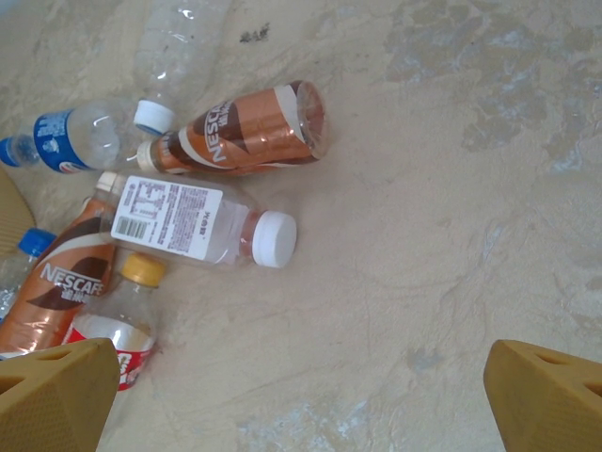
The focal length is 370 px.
1. Does the brown-orange bottle near (268, 129) measure less than 10 centimetres from side to side?
Yes.
2. Does the yellow cap measure less than 1 centimetre from side to side?
No.
3. How long would a straight line from the yellow cap near (141, 268) to the brown-orange bottle near (268, 129) be? Round it.
About 14 centimetres.
4. Work out how long the yellow cap is. Round it.
About 3 centimetres.
